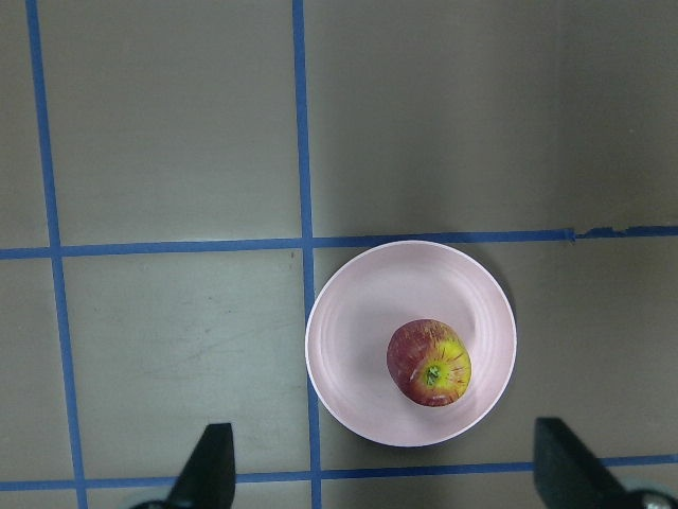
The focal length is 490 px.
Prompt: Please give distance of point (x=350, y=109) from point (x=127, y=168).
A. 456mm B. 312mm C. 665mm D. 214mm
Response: D.

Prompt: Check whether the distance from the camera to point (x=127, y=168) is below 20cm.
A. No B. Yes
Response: A.

